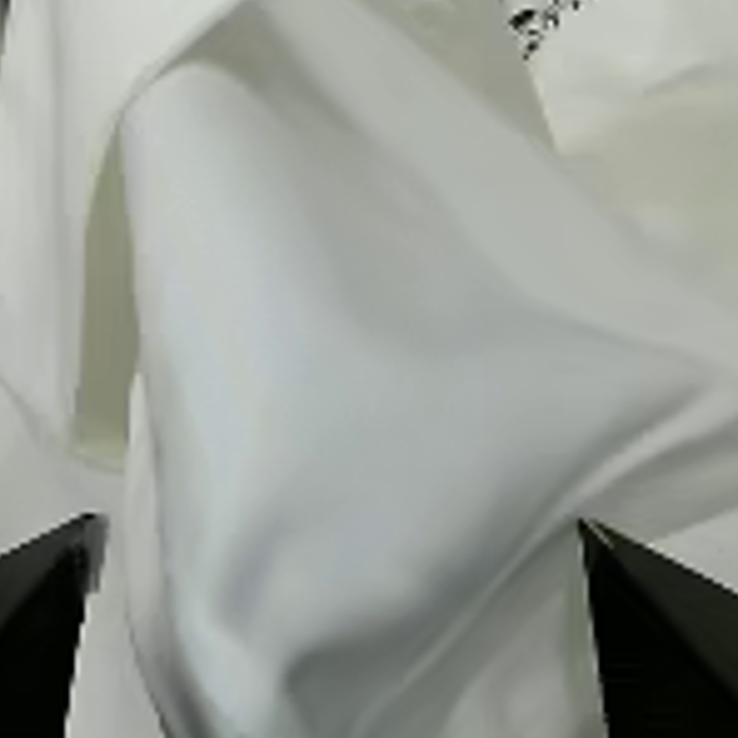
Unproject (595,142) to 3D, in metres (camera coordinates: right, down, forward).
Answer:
(0.077, -0.077, 0.400)

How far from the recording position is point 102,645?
0.41m

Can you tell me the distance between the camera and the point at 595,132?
400 millimetres

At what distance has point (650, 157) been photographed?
1.284 ft

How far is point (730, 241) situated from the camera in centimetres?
37.0

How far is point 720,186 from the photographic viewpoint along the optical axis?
0.38 m

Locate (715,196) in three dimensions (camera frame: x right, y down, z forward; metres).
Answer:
(0.112, -0.056, 0.379)

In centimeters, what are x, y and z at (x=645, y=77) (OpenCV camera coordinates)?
(9.4, -9.9, 39.9)

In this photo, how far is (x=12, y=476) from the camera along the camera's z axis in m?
0.48

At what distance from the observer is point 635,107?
398mm

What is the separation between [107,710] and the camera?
0.40 meters

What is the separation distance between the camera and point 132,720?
39.1 centimetres
